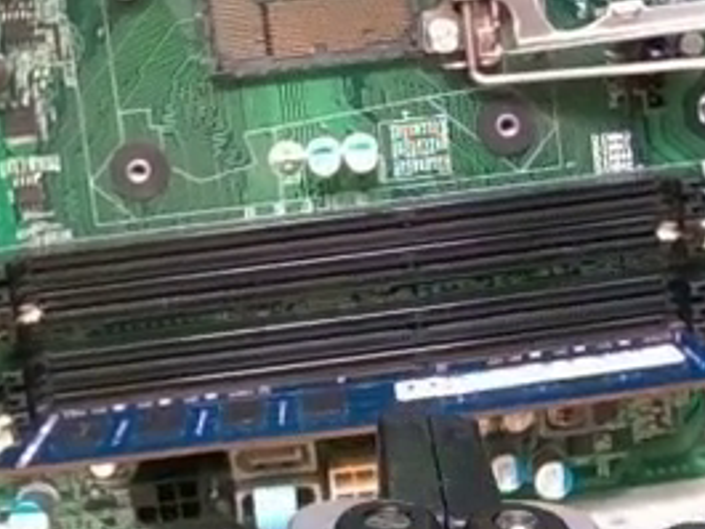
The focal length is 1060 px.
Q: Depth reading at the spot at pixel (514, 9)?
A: 0.199 metres
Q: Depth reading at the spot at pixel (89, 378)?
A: 0.212 metres
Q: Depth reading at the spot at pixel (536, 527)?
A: 0.121 metres
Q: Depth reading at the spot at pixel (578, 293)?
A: 0.213 metres
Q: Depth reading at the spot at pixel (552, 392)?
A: 0.188 metres
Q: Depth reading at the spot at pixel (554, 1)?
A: 0.207 metres
